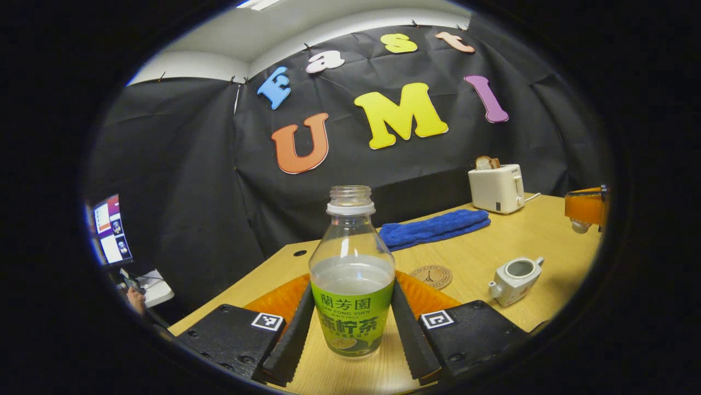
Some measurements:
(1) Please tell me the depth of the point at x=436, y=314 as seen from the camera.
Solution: approx. 6.2 cm
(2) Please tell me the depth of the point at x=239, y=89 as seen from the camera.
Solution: approx. 81.8 cm
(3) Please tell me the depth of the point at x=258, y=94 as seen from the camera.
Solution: approx. 78.2 cm
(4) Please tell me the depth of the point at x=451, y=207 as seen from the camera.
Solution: approx. 62.7 cm
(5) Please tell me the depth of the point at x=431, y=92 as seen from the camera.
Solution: approx. 56.6 cm
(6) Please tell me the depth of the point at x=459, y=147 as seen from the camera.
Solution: approx. 57.1 cm
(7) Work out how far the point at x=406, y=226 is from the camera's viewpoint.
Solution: approx. 50.0 cm
